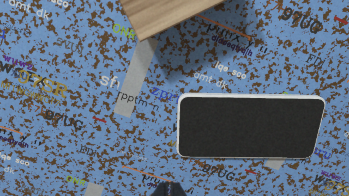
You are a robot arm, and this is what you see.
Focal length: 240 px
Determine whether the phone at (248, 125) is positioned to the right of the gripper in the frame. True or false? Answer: True.
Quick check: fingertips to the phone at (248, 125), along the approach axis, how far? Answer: ~13.3 centimetres.
